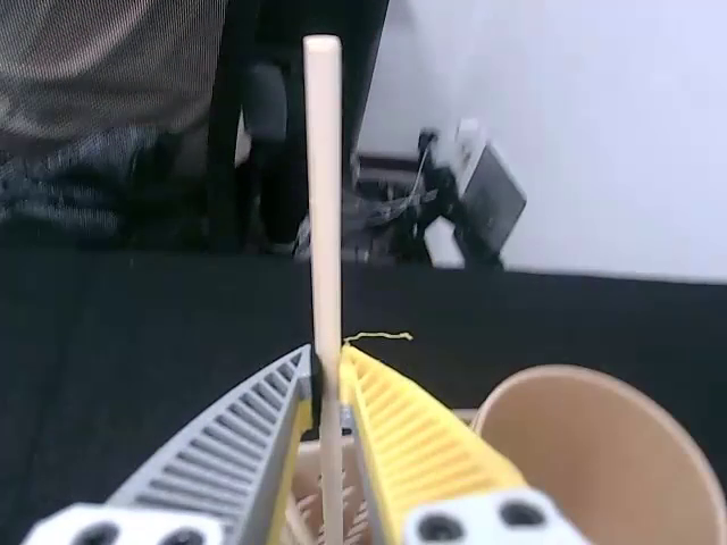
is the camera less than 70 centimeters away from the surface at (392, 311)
yes
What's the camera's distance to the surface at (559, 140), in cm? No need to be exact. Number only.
104
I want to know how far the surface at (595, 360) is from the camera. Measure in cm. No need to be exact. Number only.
43
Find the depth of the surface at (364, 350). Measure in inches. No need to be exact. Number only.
15
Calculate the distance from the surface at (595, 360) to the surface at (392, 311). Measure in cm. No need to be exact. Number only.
17
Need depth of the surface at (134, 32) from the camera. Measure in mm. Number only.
526
